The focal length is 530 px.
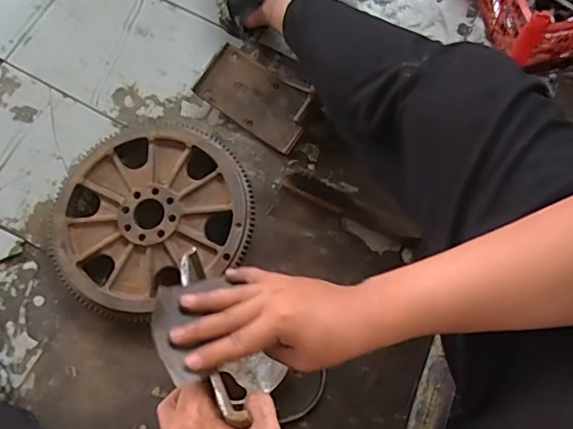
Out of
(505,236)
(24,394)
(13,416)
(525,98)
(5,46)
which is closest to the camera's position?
(505,236)

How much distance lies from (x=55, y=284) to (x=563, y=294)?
70.9 centimetres

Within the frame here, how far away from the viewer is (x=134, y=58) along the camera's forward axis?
931mm

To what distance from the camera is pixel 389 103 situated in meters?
0.656

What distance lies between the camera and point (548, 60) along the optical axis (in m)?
0.867

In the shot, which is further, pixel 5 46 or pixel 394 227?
pixel 5 46

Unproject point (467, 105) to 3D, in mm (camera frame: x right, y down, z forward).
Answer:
(193, -116, 565)

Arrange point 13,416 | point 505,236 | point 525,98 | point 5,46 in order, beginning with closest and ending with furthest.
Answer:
point 505,236 < point 525,98 < point 13,416 < point 5,46

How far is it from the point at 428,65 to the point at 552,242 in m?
0.267

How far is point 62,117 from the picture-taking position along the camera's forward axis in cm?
89.6

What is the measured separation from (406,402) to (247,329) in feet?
1.355

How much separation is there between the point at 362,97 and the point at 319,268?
27.0 centimetres

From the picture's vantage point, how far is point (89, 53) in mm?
928

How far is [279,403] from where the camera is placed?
0.766 metres

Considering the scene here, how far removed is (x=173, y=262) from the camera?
0.799 metres

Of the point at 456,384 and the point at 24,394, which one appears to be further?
the point at 24,394

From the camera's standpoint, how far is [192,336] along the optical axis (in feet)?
1.529

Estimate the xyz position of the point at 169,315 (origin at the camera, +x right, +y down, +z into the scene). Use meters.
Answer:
(-0.107, 0.093, 0.486)

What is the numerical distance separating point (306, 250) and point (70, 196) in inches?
14.74

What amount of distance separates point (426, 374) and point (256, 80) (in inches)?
20.76

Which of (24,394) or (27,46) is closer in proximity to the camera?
(24,394)

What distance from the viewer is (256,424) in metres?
0.428

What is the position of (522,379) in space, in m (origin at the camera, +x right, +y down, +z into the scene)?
(0.209, 0.146, 0.470)
